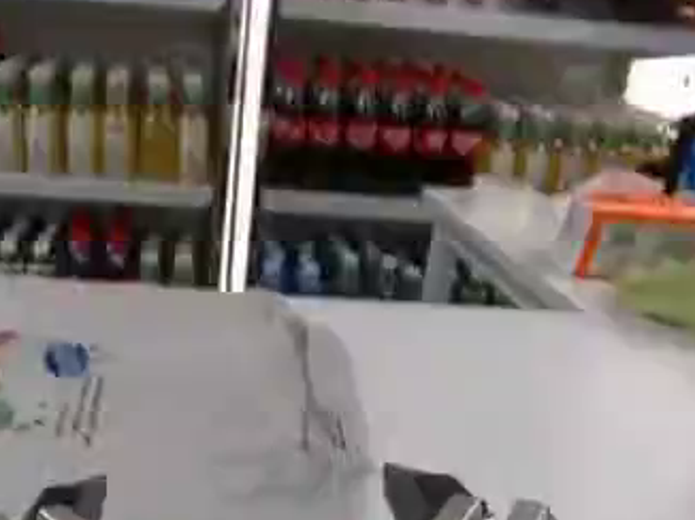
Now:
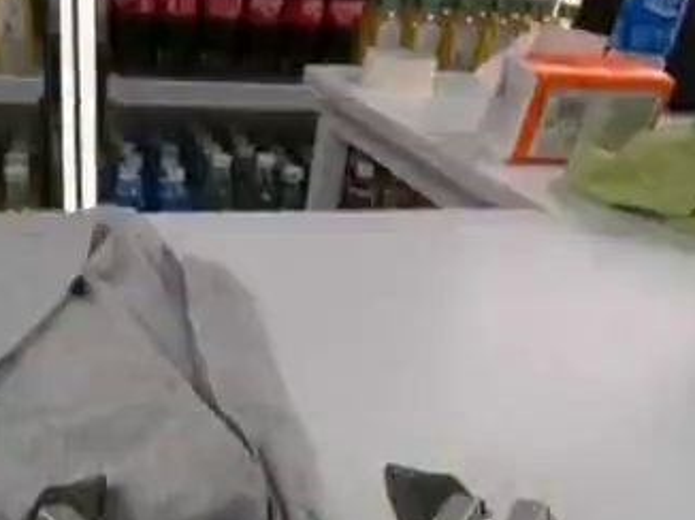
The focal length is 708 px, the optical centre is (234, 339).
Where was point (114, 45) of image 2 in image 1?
[270, 166]
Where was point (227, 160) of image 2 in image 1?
[355, 259]
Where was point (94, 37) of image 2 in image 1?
[255, 158]
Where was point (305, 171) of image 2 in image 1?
[422, 271]
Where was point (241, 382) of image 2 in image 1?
[333, 397]
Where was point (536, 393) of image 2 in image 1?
[519, 422]
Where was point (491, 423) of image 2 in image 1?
[482, 434]
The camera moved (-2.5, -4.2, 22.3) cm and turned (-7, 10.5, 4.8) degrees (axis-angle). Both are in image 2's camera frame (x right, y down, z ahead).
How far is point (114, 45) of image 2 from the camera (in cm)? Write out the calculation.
Match in image 1: (270, 166)
Lens distortion: small
With the camera's turn undone = (270, 166) rotated by (7, -10.5, -4.8) degrees = (119, 72)
Disparity in y = 72 - 45 = 27 px
Pixels from centre = 72 - 339 = -267 px
Depth = (focal length * move down - pixels from centre * move ahead) / disparity = (708 * (-4.2) - (-267) * 22.3) / 27 = (-2973.6 - (-5954.1)) / 27 = 2980.5 / 27 = 110.4 cm
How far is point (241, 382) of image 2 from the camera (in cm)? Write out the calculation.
Match in image 1: (333, 397)
Lens distortion: small
With the camera's turn undone = (333, 397) rotated by (7, -10.5, -4.8) degrees = (203, 307)
Disparity in y = 307 - 382 = -75 px
Pixels from centre = 307 - 339 = -32 px
Depth = (focal length * move down - pixels from centre * move ahead) / disparity = (708 * (-4.2) - (-32) * 22.3) / (-75) = (-2973.6 - (-713.6)) / (-75) = -2260 / (-75) = 30.1 cm
